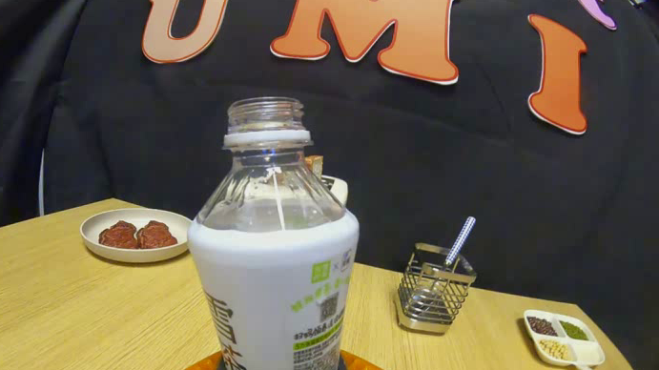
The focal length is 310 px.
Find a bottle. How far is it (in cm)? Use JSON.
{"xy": [278, 293], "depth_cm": 8.4}
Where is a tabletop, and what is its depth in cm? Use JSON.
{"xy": [49, 320], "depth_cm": 20.1}
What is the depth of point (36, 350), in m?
0.17
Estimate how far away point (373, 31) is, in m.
0.38
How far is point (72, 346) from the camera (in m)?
0.18
